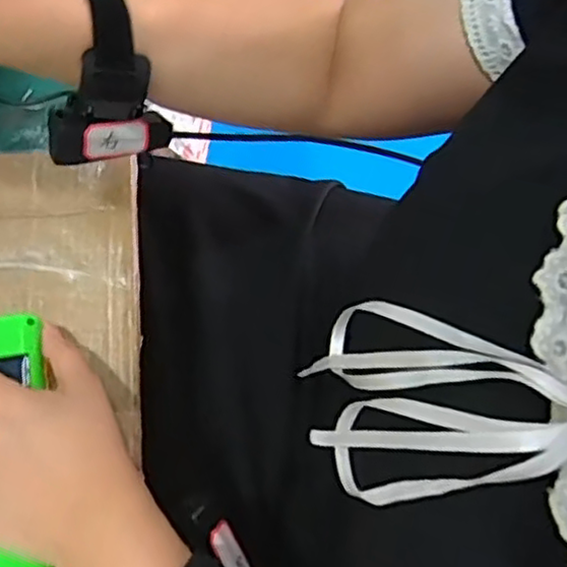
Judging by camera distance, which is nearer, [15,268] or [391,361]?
[391,361]

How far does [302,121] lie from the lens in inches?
15.82

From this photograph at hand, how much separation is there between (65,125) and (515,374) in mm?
260

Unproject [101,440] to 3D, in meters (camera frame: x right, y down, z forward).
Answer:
(-0.095, 0.078, 0.369)

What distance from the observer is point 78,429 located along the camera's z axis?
0.366 metres

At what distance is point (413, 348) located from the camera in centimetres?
27.0

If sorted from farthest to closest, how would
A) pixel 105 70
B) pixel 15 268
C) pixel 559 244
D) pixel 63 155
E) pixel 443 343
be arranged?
pixel 15 268
pixel 63 155
pixel 105 70
pixel 443 343
pixel 559 244

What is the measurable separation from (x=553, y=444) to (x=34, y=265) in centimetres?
33.1

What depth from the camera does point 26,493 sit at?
1.136ft

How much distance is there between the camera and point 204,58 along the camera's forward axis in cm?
35.6

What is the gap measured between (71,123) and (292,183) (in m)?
0.284

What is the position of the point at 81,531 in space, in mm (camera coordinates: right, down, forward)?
(-97, 114, 347)

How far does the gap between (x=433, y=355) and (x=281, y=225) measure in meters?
0.307

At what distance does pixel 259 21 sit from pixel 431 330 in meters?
0.193

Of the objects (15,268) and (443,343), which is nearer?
(443,343)

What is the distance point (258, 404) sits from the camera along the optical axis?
21.11 inches

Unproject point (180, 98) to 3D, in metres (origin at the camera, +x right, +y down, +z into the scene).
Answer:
(-0.057, -0.103, 0.368)

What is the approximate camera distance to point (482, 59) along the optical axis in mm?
311

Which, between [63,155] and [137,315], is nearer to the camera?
[63,155]

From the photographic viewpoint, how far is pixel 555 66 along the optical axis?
0.257m

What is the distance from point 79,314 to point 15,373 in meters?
0.060

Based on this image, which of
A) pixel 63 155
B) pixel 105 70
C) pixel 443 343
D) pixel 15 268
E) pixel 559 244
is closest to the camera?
pixel 559 244

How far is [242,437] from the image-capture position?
0.533 m
